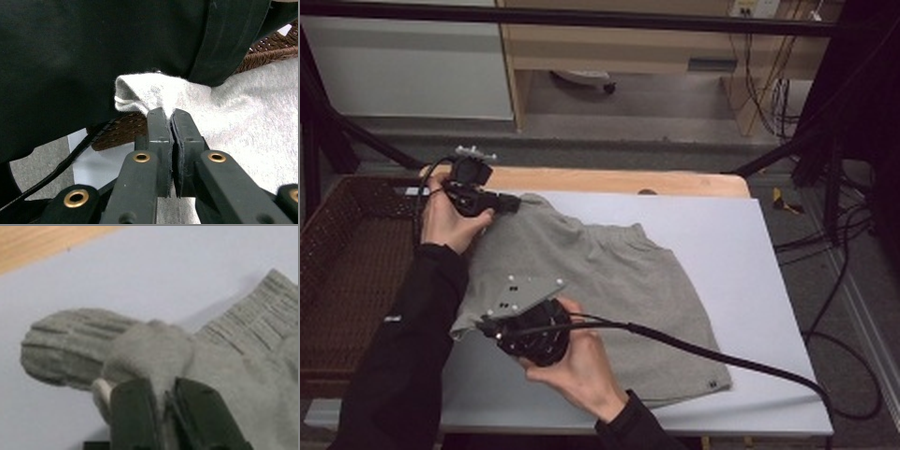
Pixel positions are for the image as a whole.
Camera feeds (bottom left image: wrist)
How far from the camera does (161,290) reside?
13.95 inches

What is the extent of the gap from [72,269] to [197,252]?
0.105 metres

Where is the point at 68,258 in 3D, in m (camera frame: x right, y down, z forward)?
(-0.061, -0.059, 0.352)

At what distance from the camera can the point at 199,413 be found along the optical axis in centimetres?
9.4

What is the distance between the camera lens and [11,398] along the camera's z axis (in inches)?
10.87

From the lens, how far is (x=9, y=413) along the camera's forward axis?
0.270 meters

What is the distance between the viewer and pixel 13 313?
313 millimetres

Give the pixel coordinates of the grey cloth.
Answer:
(147, 353)

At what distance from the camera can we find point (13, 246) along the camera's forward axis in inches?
14.65

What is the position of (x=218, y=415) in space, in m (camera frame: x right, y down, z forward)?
(0.014, 0.016, 0.094)

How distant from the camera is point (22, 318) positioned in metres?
0.312

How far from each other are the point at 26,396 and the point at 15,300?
0.075 meters

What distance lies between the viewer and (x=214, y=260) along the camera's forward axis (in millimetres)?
385
